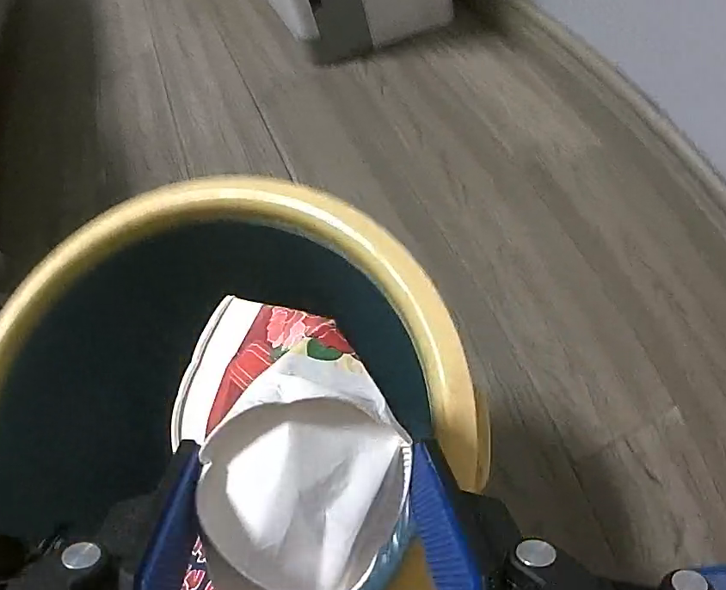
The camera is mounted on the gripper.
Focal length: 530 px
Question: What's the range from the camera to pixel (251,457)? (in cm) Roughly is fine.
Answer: 11

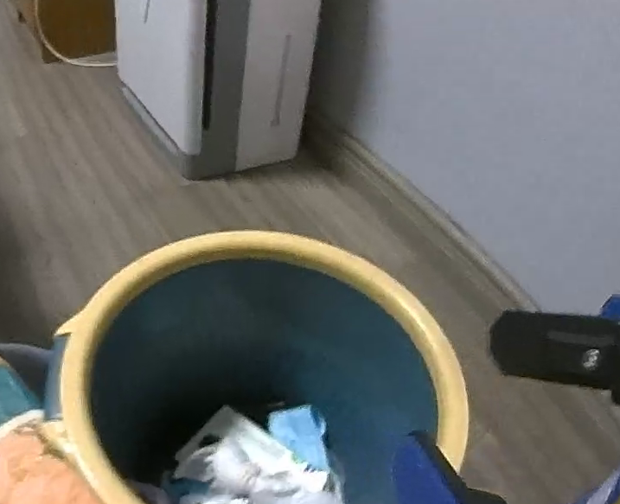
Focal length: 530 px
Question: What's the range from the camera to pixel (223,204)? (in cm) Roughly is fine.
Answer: 87

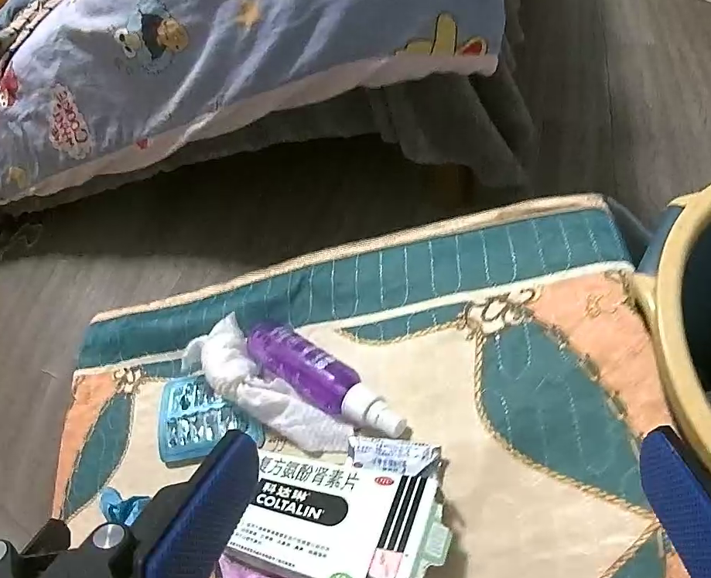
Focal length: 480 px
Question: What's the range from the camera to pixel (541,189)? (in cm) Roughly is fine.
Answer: 64

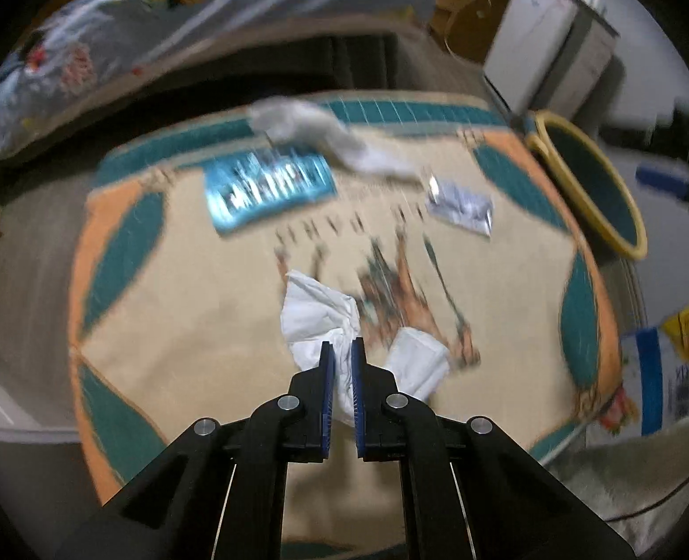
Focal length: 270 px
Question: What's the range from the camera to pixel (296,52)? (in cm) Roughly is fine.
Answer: 38

